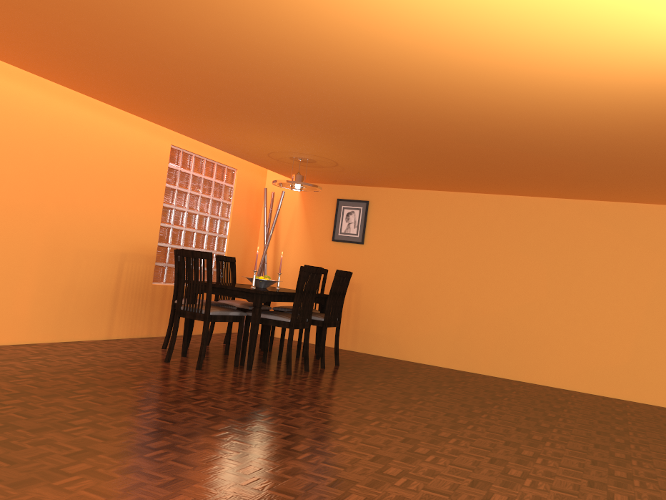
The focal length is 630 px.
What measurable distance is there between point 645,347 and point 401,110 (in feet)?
11.1

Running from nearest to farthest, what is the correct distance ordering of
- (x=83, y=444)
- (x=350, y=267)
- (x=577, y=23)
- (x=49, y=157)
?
(x=577, y=23) → (x=83, y=444) → (x=49, y=157) → (x=350, y=267)

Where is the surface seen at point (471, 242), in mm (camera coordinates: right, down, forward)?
(1337, -69, 6133)

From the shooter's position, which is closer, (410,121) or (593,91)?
(593,91)

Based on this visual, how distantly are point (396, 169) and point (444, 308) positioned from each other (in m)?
1.56

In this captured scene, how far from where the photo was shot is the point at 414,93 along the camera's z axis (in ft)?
10.6

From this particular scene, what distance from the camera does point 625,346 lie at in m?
5.50

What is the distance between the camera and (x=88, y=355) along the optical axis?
430 cm

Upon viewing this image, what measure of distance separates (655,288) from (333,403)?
3306 mm

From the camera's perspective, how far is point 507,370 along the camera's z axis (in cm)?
589

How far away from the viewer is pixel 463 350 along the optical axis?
6.07m

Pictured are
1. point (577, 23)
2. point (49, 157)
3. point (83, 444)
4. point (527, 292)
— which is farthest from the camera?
point (527, 292)

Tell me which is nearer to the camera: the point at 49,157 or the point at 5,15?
the point at 5,15

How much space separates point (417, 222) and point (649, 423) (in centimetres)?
281

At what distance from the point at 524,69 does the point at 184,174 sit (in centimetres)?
384

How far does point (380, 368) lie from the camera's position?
217 inches

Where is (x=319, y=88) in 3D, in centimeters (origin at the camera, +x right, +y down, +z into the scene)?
(-7, -85, 334)

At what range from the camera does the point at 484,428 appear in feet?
11.8

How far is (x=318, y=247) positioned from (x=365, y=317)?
0.92 meters

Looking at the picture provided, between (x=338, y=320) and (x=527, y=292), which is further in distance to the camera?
(x=527, y=292)

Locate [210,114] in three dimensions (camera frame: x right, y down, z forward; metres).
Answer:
(-0.82, -0.91, 4.25)

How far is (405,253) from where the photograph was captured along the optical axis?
6.40 m

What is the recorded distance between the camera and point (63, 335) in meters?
4.73
